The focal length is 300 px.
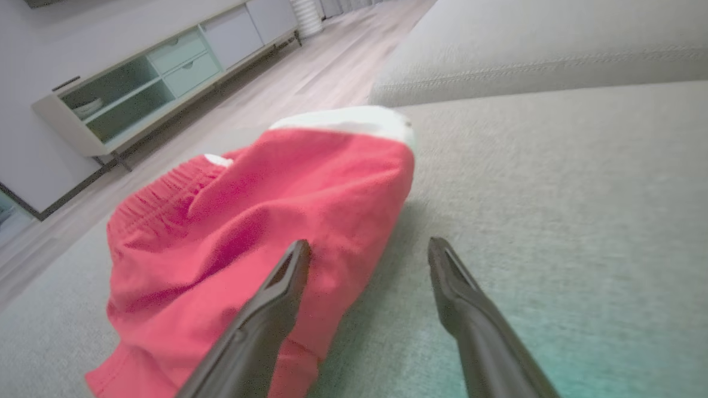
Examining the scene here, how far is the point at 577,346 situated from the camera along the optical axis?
0.090 meters

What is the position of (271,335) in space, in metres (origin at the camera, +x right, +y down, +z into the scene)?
(-0.021, 0.035, 0.073)

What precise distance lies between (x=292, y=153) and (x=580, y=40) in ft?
1.324

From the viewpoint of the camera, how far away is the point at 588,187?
5.41 inches

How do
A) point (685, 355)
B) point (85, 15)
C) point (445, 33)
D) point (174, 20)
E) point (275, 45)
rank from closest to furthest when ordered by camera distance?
point (685, 355) → point (445, 33) → point (85, 15) → point (174, 20) → point (275, 45)

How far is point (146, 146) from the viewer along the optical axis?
2.084 meters

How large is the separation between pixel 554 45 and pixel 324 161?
387 mm

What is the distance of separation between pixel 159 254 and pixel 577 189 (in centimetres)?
20.0

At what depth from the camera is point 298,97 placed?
1733 millimetres

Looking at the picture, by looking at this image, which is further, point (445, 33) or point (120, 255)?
point (445, 33)

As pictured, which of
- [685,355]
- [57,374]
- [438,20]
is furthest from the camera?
[438,20]

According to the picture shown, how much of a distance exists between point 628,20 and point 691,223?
37.0 cm

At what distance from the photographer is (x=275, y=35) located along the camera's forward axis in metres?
2.628

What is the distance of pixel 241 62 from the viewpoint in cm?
237.7

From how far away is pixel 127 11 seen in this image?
2003 mm

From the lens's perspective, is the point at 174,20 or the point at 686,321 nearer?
the point at 686,321

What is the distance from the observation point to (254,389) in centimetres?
6.3

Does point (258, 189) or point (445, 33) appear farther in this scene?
point (445, 33)

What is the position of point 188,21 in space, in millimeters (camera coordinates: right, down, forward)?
(-1242, -1335, 2333)

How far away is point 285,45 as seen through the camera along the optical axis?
10.171 ft

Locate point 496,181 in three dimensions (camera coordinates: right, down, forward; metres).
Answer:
(0.079, -0.009, 0.163)

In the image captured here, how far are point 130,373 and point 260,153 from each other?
11.5cm

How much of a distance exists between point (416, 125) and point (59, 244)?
179.2 centimetres
